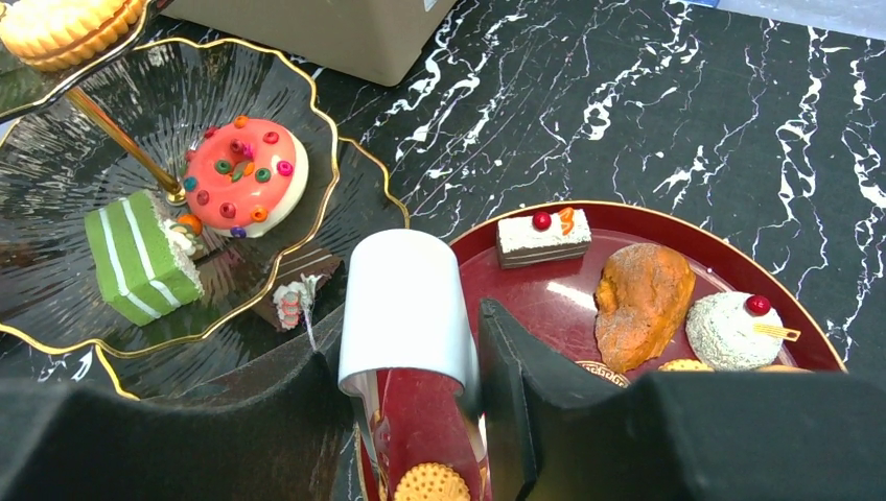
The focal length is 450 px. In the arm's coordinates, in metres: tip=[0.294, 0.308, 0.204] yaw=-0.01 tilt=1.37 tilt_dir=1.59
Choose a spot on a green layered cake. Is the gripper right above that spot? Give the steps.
Green layered cake: pixel (145, 270)
Spot straight below the gripper: (419, 308)
Offset right in the image: about -0.138 m
Offset up in the image: about 0.041 m
Image right, in the arm's axes = (cos(yaw), sin(yaw)) = (cos(-0.01), sin(-0.01)) = (1.000, -0.010)
Image up, in the arm's axes = (-sin(yaw), cos(yaw)) = (0.010, 1.000)
Move = offset right * image right + offset up * image up = -0.138 * (1.000, -0.010) + 0.041 * (0.010, 1.000) = (-0.138, 0.042) m
New position = tip + move = (0.294, 0.308) + (-0.138, 0.042) = (0.156, 0.350) m
Distance to move = sqrt((-0.138)^2 + 0.042^2) = 0.144 m
Lined up (within 0.02 m)? 0.144 >= 0.02, so no
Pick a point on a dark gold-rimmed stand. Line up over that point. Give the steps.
Dark gold-rimmed stand: pixel (31, 89)
Spot straight below the gripper: (419, 308)
Offset right in the image: about -0.112 m
Offset up in the image: about 0.057 m
Image right, in the arm's axes = (cos(yaw), sin(yaw)) = (cos(-0.01), sin(-0.01)) = (1.000, -0.010)
Image up, in the arm's axes = (-sin(yaw), cos(yaw)) = (0.010, 1.000)
Move = offset right * image right + offset up * image up = -0.112 * (1.000, -0.010) + 0.057 * (0.010, 1.000) = (-0.111, 0.058) m
New position = tip + move = (0.294, 0.308) + (-0.111, 0.058) = (0.183, 0.366) m
Distance to move = sqrt((-0.111)^2 + 0.058^2) = 0.125 m
Already lined up (within 0.02 m)? 0.125 >= 0.02, so no
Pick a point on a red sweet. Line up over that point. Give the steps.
Red sweet: pixel (758, 305)
Spot straight below the gripper: (419, 308)
Offset right in the image: about 0.184 m
Offset up in the image: about 0.046 m
Image right, in the arm's axes = (cos(yaw), sin(yaw)) = (cos(-0.01), sin(-0.01)) = (1.000, -0.010)
Image up, in the arm's axes = (-sin(yaw), cos(yaw)) = (0.010, 1.000)
Move = offset right * image right + offset up * image up = 0.184 * (1.000, -0.010) + 0.046 * (0.010, 1.000) = (0.184, 0.044) m
New position = tip + move = (0.294, 0.308) + (0.184, 0.044) = (0.478, 0.352) m
Distance to move = sqrt(0.184^2 + 0.044^2) = 0.189 m
Already lined up (within 0.02 m)? 0.189 >= 0.02, so no
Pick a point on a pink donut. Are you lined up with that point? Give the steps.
Pink donut: pixel (245, 183)
Spot straight below the gripper: (419, 308)
Offset right in the image: about -0.098 m
Offset up in the image: about 0.088 m
Image right, in the arm's axes = (cos(yaw), sin(yaw)) = (cos(-0.01), sin(-0.01)) = (1.000, -0.010)
Image up, in the arm's axes = (-sin(yaw), cos(yaw)) = (0.010, 1.000)
Move = offset right * image right + offset up * image up = -0.098 * (1.000, -0.010) + 0.088 * (0.010, 1.000) = (-0.097, 0.089) m
New position = tip + move = (0.294, 0.308) + (-0.097, 0.089) = (0.197, 0.397) m
Distance to move = sqrt((-0.097)^2 + 0.089^2) = 0.132 m
Lined up (within 0.02 m)? 0.132 >= 0.02, so no
